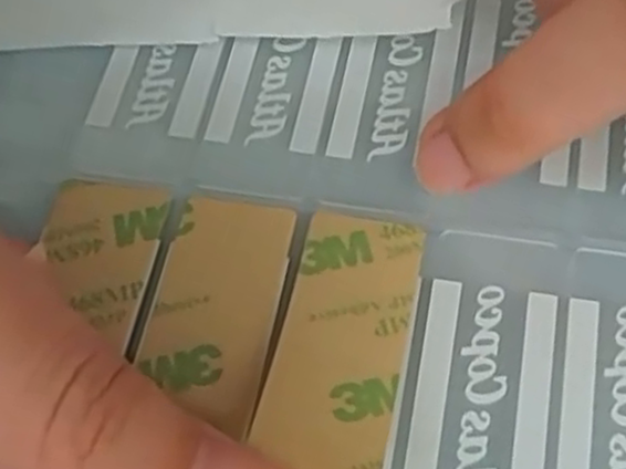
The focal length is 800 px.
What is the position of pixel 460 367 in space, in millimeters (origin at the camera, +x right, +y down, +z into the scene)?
(23, 21, 121)

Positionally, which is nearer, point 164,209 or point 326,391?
point 326,391

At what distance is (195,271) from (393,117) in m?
0.045

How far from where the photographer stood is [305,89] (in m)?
0.150

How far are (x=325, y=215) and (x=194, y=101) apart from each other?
0.116 feet

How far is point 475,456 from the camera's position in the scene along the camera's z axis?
0.372 feet

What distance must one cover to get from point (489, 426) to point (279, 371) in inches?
1.28

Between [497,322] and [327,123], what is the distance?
48mm

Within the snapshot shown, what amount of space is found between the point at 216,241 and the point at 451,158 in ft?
0.136

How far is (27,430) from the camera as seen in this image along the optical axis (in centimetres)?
8.4

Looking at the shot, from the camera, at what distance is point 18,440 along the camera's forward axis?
0.275ft

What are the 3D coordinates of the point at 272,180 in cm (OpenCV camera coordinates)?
(-0.7, -0.9, 14.1)

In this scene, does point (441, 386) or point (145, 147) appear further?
point (145, 147)

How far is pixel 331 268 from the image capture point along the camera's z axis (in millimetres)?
130

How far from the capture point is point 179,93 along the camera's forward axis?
0.152m

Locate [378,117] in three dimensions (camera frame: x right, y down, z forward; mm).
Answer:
(12, -21, 145)

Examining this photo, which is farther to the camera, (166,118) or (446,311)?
(166,118)

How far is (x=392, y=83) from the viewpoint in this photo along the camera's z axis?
0.488 feet

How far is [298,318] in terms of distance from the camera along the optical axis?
12.5cm

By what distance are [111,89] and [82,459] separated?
87mm

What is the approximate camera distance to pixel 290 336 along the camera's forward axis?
0.402 ft
